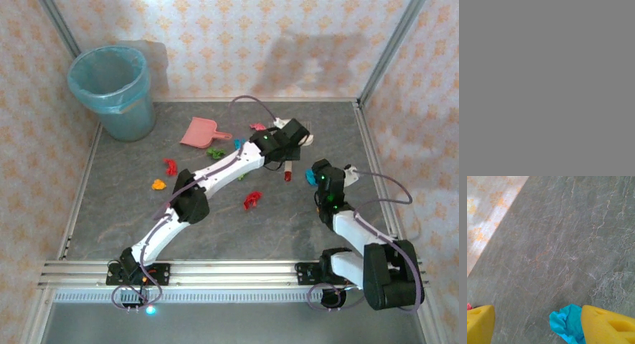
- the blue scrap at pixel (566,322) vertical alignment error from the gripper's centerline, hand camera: 72 mm down
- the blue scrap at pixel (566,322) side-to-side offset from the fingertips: 35 mm to the right
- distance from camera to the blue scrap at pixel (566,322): 171 mm
